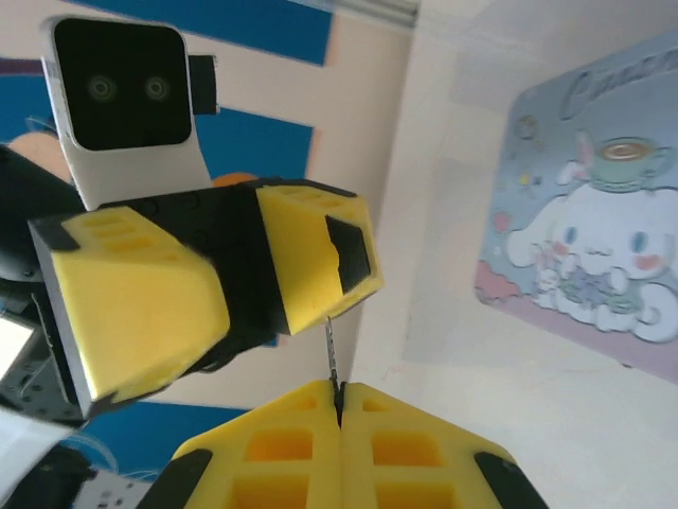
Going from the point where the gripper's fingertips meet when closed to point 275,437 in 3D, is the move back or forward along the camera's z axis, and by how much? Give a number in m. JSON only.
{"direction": "back", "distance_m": 0.022}

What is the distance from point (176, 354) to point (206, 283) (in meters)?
0.016

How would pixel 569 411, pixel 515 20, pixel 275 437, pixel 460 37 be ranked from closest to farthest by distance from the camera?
pixel 275 437, pixel 569 411, pixel 515 20, pixel 460 37

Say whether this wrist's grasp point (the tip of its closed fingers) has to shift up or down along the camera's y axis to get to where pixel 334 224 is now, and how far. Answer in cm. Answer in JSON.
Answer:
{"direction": "up", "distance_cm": 4.2}

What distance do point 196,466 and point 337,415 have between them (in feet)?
0.084

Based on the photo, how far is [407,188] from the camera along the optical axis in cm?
61.4

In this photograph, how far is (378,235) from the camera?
71.8cm

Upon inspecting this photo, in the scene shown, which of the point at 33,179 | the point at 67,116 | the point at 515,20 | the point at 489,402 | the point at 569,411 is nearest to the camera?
the point at 67,116

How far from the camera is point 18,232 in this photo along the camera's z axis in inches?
7.34

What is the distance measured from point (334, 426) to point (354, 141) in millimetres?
741

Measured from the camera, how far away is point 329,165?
0.767 meters

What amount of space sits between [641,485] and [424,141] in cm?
45.7

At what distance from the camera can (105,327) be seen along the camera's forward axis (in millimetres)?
87

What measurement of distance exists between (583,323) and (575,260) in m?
0.029

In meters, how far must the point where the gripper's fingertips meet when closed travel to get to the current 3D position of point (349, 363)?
0.735

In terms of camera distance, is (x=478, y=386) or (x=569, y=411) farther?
(x=478, y=386)

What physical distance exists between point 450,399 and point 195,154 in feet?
1.128

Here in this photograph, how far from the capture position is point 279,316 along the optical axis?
166mm

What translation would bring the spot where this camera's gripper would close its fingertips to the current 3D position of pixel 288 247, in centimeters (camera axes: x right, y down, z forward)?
(-1.8, -3.6, 5.3)

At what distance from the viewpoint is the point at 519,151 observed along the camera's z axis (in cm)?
23.8

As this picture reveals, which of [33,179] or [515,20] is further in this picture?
[515,20]

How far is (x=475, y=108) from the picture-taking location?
45.0 centimetres

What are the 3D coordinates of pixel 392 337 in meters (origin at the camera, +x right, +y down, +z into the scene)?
(0.077, 0.115, 0.578)

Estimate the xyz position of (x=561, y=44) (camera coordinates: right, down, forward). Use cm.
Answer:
(18.0, -16.8, 32.9)

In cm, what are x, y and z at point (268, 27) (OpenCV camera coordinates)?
(-11.9, -39.7, 72.3)

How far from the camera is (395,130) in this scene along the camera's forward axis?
2.562 ft

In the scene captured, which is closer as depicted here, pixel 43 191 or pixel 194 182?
pixel 194 182
